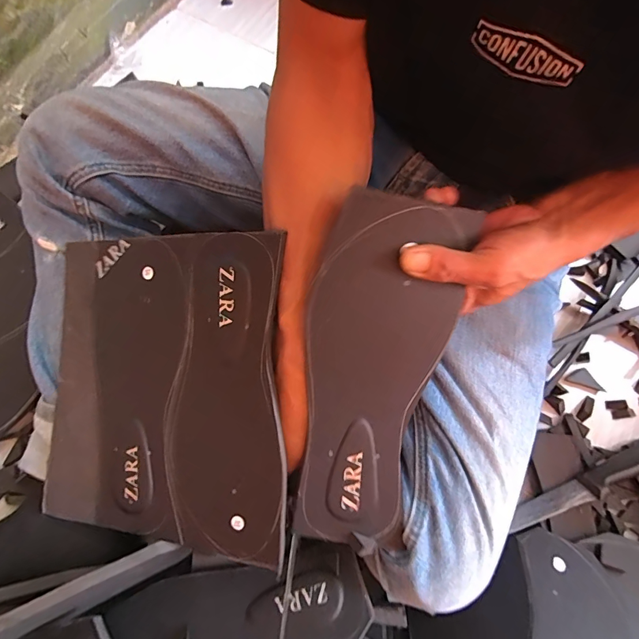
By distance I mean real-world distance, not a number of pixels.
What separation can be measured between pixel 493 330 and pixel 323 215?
19.2cm

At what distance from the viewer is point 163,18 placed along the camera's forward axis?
654 millimetres

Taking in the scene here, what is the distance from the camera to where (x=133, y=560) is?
30.8 centimetres

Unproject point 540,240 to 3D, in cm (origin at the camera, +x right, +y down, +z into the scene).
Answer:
(14.3, -5.1, 24.9)

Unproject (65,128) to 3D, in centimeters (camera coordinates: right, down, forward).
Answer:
(-23.0, -17.3, 34.9)

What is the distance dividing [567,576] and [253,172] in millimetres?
481

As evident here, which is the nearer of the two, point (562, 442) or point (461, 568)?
point (461, 568)

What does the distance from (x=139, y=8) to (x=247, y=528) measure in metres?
0.791

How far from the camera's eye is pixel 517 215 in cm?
27.3

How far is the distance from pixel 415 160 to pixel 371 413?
0.228 m

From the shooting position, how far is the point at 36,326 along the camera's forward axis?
0.398 m

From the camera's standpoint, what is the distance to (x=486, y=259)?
0.242 metres

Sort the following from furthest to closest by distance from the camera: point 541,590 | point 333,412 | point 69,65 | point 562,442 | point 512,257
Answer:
point 69,65
point 562,442
point 541,590
point 333,412
point 512,257

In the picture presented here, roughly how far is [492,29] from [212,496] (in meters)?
0.357

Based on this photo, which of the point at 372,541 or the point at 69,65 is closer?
the point at 372,541

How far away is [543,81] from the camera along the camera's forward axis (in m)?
0.213

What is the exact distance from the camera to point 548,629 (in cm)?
31.9

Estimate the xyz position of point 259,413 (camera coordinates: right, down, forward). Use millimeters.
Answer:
(-47, 73, 299)

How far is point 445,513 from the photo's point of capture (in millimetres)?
293

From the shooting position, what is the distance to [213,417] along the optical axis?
30.8 cm

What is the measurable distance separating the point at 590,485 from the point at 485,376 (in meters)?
0.183

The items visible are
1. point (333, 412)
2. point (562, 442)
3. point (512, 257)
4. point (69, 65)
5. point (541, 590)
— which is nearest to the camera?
point (512, 257)

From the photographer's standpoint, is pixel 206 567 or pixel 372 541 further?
pixel 206 567
